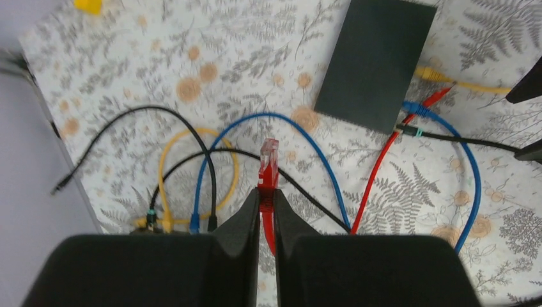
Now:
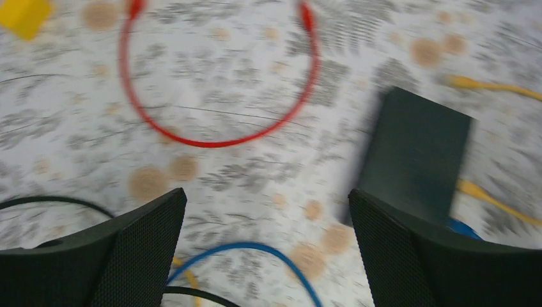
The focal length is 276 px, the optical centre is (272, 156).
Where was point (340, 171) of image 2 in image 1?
[321, 45]
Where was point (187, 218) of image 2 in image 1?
[218, 105]
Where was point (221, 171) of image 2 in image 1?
[233, 67]
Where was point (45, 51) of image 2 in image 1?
[108, 18]
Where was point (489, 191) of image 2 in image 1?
[466, 27]
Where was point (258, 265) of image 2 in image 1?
[271, 127]
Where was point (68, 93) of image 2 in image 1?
[128, 42]
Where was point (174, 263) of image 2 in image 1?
[216, 136]
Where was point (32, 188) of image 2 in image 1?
[126, 107]
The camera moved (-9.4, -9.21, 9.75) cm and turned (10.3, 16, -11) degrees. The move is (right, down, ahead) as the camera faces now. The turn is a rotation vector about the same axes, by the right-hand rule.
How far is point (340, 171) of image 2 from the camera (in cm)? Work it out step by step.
Same point in image 1: (321, 45)
Lens distortion: small
With the camera's turn undone = (321, 45) rotated by (-10.3, -16, 11) degrees = (257, 104)
Shift in x = 257 - 340 = -83 px
Pixels from centre = 257 - 272 = -15 px
Depth = (focal length * move right - pixels from centre * move ahead) / shift = (276 * (-9.4) - (-15) * 9.75) / (-83) = (-2594.4 - (-146.25)) / (-83) = -2448.15 / (-83) = 29.5 cm
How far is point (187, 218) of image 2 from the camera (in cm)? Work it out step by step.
Same point in image 1: (218, 105)
Lens distortion: small
With the camera's turn undone = (218, 105) rotated by (-10.3, -16, 11) degrees = (141, 135)
Shift in y = 135 - 218 = -83 px
Pixels from centre = 135 - 156 = -21 px
Depth = (focal length * move down - pixels from centre * move ahead) / shift = (276 * (-9.21) - (-21) * 9.75) / (-83) = (-2541.96 - (-204.75)) / (-83) = -2337.21 / (-83) = 28.2 cm
